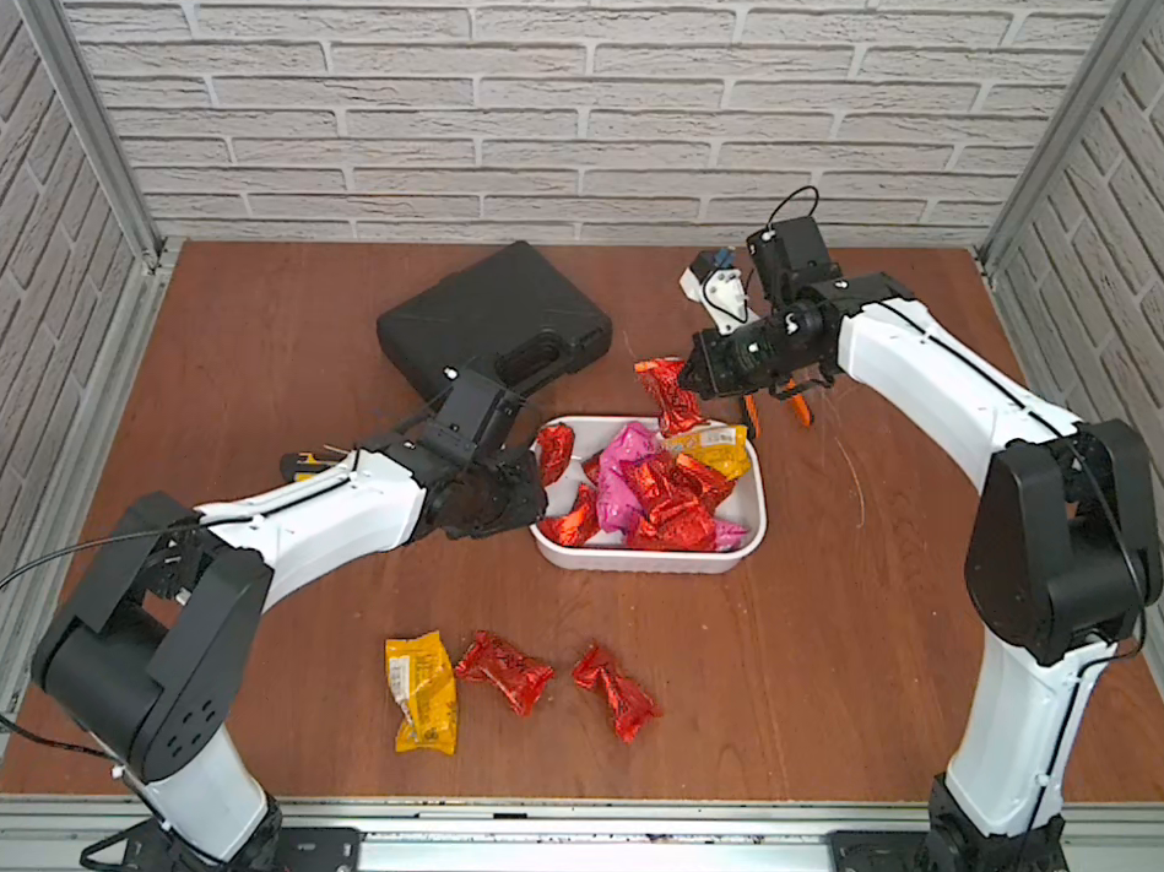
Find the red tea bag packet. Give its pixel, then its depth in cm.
(520, 681), 83.1 cm
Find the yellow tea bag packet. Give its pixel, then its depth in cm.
(422, 673), 81.2 cm
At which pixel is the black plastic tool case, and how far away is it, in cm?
(487, 312), 110.4 cm
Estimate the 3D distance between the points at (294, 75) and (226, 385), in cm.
38.5
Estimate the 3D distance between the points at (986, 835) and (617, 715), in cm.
30.1
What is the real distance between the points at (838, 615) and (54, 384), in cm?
91.4
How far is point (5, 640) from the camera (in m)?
0.93
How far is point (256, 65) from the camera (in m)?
1.06
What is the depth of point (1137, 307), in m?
0.98
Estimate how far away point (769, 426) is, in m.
1.05
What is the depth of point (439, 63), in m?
1.06
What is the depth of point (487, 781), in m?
0.81
